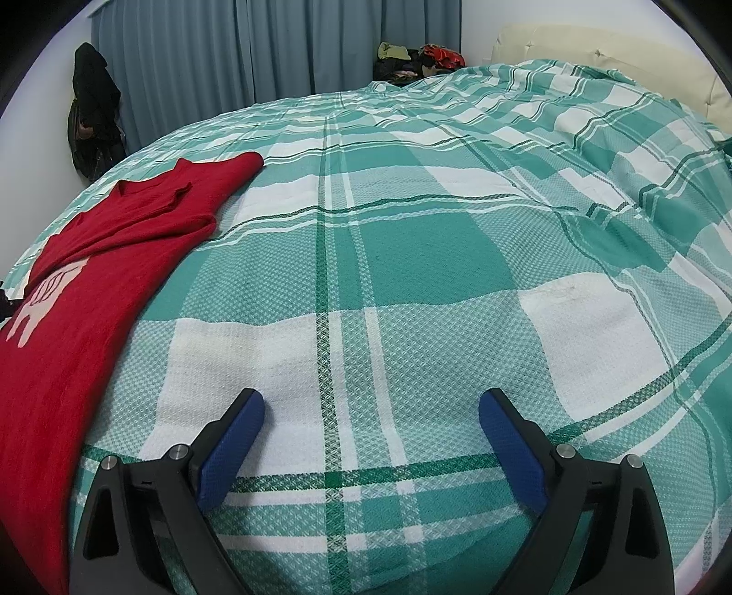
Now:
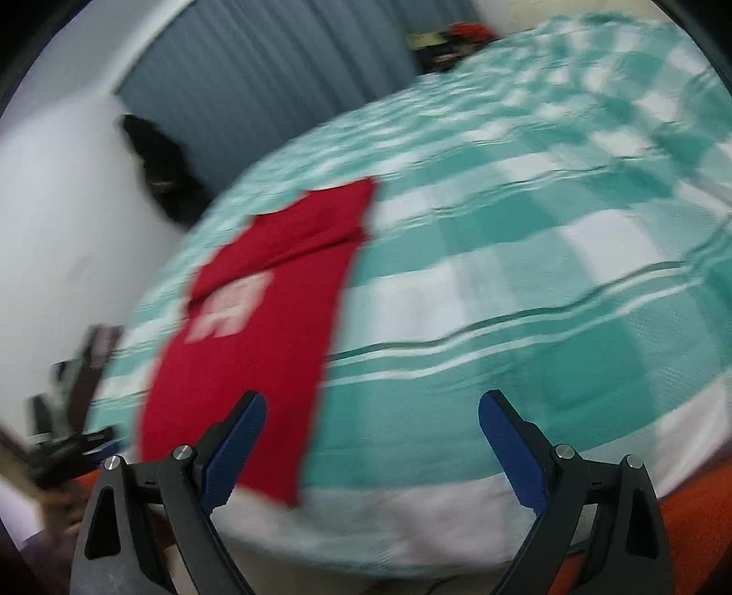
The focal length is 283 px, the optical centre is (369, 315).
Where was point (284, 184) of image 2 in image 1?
[174, 153]
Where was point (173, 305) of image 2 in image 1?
[26, 279]
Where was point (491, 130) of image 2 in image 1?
[428, 135]
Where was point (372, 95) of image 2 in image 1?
[317, 91]
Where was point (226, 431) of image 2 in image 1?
on the gripper
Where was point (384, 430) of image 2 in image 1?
out of view
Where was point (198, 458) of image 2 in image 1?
on the gripper
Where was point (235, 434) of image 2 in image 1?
on the gripper
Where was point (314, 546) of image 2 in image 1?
out of view
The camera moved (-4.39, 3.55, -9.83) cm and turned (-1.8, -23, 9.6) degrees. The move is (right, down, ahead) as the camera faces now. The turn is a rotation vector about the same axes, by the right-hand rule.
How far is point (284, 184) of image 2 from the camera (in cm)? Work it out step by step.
Match in image 1: (174, 153)
Lens distortion: too large to triangulate
Estimated depth ~ 61.4 cm
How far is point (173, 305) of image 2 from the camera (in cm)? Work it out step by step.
Match in image 1: (26, 279)
Lens distortion: too large to triangulate
Estimated depth ~ 47.2 cm
